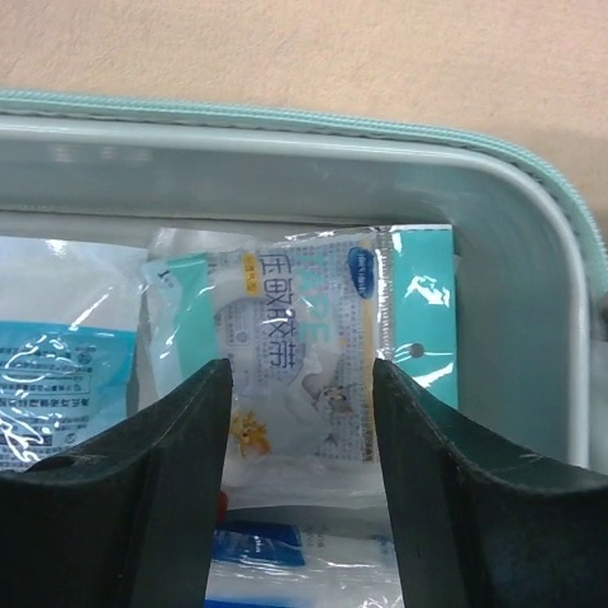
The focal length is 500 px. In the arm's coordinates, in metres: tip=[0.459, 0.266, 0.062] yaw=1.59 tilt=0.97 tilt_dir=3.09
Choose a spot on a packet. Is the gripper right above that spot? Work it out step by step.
Packet: at (300, 310)
Spot straight below the gripper: (300, 371)
Error right in the image ≈ 0.000 m
Error up in the image ≈ 0.019 m
Image right, in the arm's axes = (cos(yaw), sin(yaw)) = (cos(1.59), sin(1.59)) = (-0.019, 1.000)
Image up, in the arm's axes = (-sin(yaw), cos(yaw)) = (-1.000, -0.019)
Move = error right × image right + error up × image up = 0.000 × (-0.019, 1.000) + 0.019 × (-1.000, -0.019) = (-0.019, 0.000) m
Goal = tip + move = (0.459, 0.266) + (-0.019, 0.000) = (0.440, 0.266) m
Length of the move = √((-0.019)² + 0.000²) = 0.019 m
Lined up (within 0.02 m)? 0.019 < 0.02, so yes
